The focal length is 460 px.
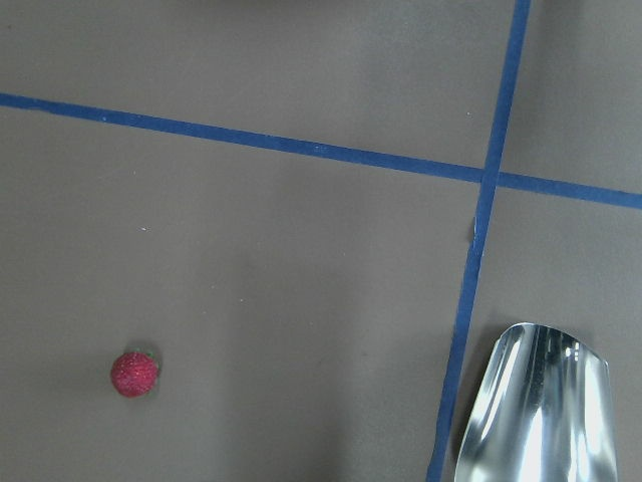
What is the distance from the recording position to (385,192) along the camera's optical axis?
33.5 centimetres

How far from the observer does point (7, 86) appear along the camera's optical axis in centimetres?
36.6

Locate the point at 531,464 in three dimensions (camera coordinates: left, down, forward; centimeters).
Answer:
(-14.1, 15.1, 31.0)

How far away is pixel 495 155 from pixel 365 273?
12.4 cm

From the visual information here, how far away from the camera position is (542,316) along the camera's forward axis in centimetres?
32.4

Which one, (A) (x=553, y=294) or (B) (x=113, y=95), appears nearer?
(A) (x=553, y=294)

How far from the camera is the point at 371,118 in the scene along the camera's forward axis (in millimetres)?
336

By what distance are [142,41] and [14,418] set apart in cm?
31.2

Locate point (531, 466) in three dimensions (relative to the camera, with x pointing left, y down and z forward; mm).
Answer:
(-141, 152, 310)

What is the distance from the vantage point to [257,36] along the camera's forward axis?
345mm

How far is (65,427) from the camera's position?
1.180ft

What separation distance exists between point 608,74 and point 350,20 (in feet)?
0.606

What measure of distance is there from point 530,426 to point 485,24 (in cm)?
28.1

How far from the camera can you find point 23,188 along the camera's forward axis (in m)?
0.364

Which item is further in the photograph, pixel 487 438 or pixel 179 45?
pixel 179 45

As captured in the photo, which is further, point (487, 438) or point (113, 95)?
point (113, 95)

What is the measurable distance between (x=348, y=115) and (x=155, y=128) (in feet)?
0.482

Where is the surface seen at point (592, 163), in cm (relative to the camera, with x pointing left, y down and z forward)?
(-18.8, -5.3, 32.1)

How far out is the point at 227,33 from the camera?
34.8cm

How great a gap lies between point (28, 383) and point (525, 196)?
15.83 inches

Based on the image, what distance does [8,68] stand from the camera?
1.200 ft
